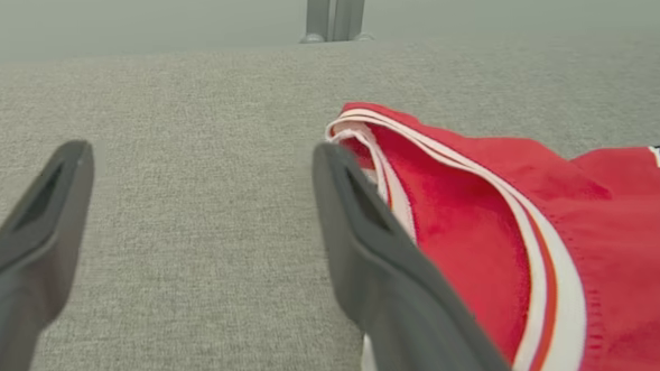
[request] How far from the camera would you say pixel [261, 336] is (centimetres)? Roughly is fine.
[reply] I'd estimate 22 cm.
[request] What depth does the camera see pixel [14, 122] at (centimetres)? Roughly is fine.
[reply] 33 cm, roughly.
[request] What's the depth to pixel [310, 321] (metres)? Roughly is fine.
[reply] It's roughly 0.23 m from the lens.
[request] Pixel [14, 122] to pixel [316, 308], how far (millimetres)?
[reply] That's roughly 238 mm.
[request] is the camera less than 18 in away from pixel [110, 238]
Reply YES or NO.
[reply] YES
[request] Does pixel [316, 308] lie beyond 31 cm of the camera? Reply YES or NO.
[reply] NO
